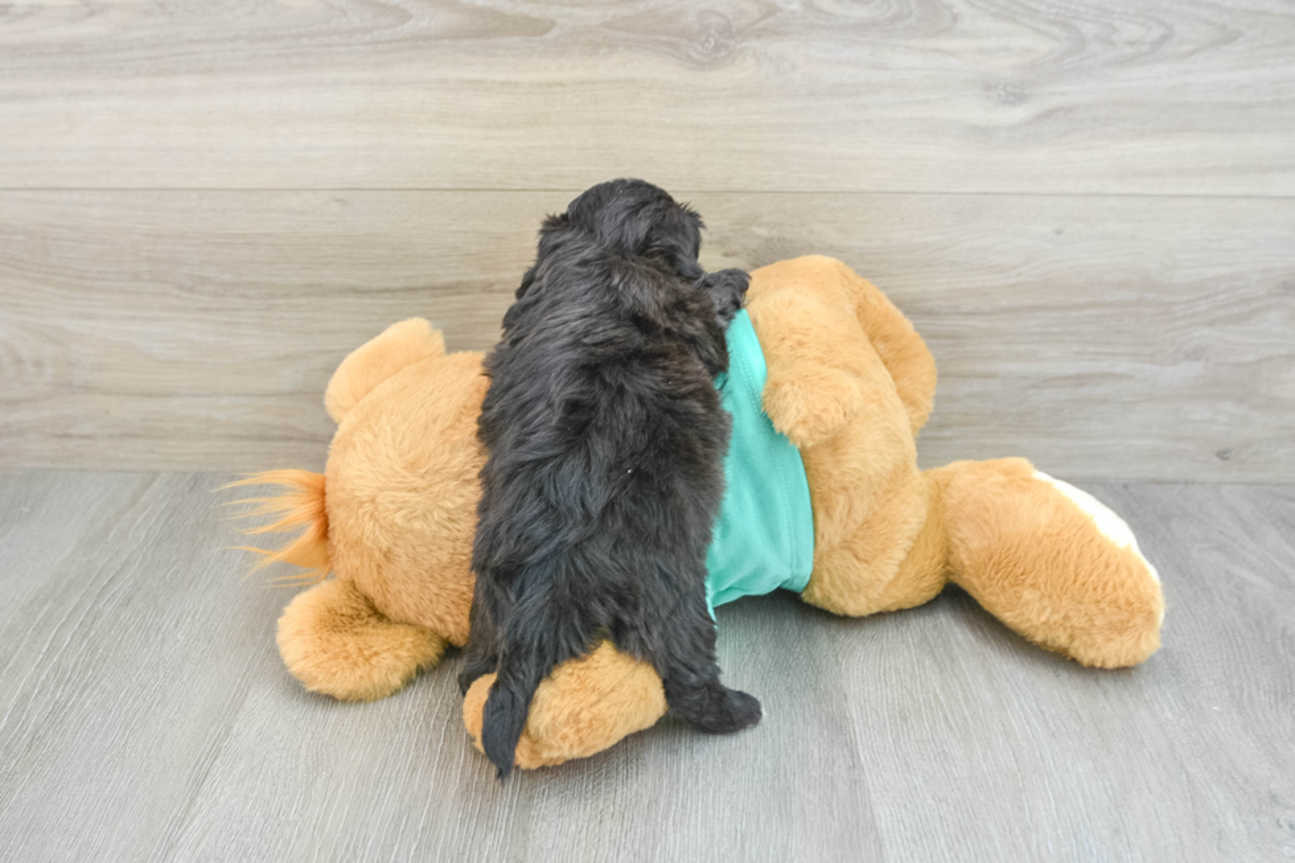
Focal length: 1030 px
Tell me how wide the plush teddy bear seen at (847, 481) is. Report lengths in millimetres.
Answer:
258 mm.
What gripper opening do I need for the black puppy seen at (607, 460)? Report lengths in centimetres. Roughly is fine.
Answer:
12 cm.
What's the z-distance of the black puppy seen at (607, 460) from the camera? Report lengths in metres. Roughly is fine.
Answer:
0.50 m.
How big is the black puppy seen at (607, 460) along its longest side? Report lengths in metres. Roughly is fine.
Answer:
0.30 m.
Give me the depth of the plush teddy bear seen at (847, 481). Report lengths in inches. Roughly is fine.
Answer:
23 in.
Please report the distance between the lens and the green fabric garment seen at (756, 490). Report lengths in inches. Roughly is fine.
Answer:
23 in.
